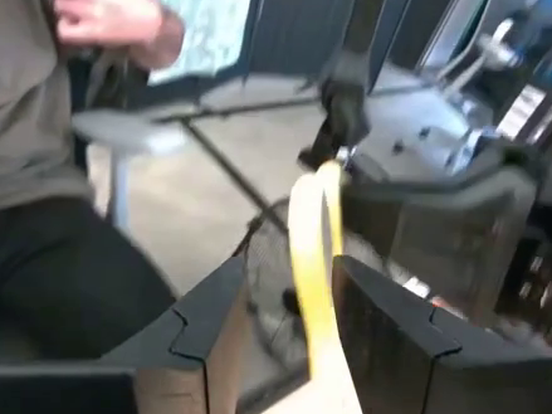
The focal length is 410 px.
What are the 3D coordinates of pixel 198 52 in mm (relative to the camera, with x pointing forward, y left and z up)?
(2310, 446, 880)

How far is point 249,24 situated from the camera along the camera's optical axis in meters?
2.645

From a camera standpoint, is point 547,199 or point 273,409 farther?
point 273,409

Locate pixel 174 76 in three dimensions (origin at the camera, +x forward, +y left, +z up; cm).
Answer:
(229.6, 58.0, 74.1)

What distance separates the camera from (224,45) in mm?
2483

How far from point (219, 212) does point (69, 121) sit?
1.051 m

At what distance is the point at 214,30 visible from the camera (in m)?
2.337

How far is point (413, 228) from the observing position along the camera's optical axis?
0.540 feet

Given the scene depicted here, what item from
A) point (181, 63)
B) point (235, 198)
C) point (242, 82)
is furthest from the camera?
point (242, 82)

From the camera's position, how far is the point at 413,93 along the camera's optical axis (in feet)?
10.707

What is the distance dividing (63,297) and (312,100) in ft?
8.769

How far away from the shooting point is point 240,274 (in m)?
0.094

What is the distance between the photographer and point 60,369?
35mm

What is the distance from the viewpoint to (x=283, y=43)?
297.2cm

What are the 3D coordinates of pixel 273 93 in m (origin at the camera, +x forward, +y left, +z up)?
(2.914, 0.023, 0.804)

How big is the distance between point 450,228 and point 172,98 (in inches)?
95.93

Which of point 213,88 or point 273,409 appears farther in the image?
point 213,88

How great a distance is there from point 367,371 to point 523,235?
82 millimetres

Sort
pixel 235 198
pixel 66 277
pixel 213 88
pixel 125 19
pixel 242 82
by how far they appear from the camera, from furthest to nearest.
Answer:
pixel 242 82
pixel 213 88
pixel 235 198
pixel 66 277
pixel 125 19

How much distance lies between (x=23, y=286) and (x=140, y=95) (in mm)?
1847

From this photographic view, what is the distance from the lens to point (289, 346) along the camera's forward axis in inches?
44.65

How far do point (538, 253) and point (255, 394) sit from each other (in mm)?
263

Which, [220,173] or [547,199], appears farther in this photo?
[220,173]
